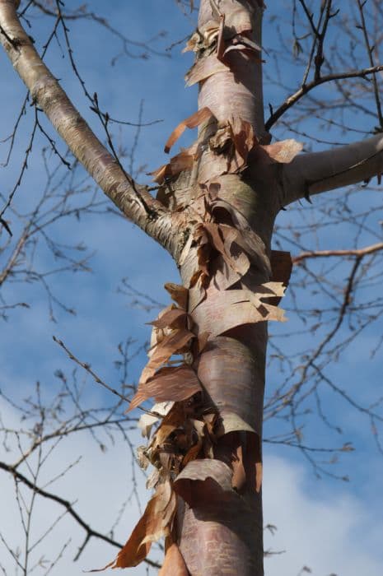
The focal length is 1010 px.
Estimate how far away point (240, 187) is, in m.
1.498
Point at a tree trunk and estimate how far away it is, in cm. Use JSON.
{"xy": [241, 346], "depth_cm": 134.2}
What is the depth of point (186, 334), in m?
1.373
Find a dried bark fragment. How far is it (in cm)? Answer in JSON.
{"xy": [237, 309], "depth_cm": 135.3}
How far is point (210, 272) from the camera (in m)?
1.422
